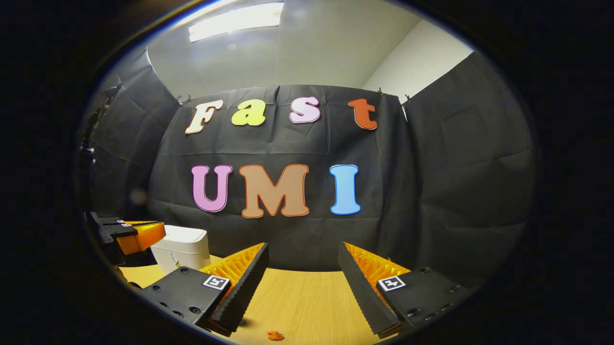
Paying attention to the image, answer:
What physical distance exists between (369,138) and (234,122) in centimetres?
82.7

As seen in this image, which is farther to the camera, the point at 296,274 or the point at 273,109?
the point at 273,109

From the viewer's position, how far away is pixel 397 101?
856 millimetres

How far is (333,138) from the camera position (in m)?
0.794

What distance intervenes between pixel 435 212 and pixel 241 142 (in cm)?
116.6

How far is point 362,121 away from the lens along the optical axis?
2.691 ft

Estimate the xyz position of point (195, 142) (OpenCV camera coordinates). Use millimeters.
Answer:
(-704, -338, 825)

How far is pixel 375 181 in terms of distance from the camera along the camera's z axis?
0.741 meters

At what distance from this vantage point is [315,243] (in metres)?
0.718

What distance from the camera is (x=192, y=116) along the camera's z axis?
0.867 metres

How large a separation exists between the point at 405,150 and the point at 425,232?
548 millimetres

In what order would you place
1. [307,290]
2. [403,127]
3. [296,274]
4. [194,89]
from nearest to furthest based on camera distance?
[307,290], [296,274], [403,127], [194,89]

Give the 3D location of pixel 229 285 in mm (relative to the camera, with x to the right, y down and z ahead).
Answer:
(-44, 67, 69)

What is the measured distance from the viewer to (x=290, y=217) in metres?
0.737

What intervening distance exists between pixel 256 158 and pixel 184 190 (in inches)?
20.18

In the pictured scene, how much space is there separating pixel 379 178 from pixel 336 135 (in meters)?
0.341

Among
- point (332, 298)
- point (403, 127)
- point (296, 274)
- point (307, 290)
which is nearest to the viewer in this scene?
point (332, 298)

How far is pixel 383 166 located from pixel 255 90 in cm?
105.6

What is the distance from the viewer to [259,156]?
0.794 metres

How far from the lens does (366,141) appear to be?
802 millimetres

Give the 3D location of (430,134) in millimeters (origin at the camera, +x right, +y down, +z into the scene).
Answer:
(755, -355, 658)

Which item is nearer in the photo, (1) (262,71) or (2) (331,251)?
(2) (331,251)
